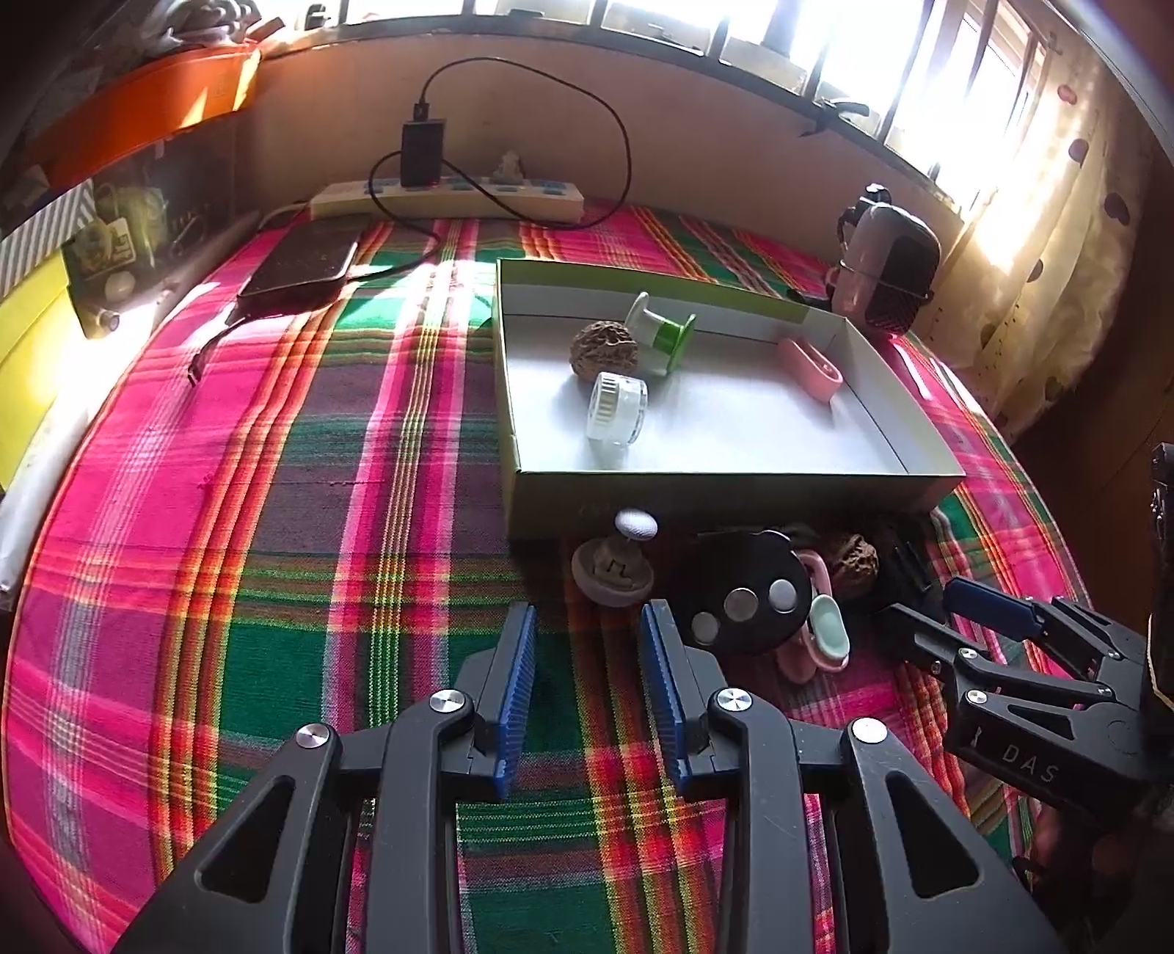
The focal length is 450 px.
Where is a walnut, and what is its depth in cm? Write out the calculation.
Position in the image: (605, 346)
Edge pixels: (570, 355), (637, 344)
Span in the image = √((637 - 570)² + (355 - 344)²) = 68 px
True span ≈ 3.0 cm
Distance from the camera = focal length × true span / span in the image = 450 × 3.0 / 68 = 19.9 cm
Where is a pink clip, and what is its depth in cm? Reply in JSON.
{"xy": [817, 376], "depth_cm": 24.0}
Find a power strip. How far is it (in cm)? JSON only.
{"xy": [544, 200], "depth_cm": 34.0}
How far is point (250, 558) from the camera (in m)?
0.12
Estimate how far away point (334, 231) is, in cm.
26.6
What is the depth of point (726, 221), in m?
0.49
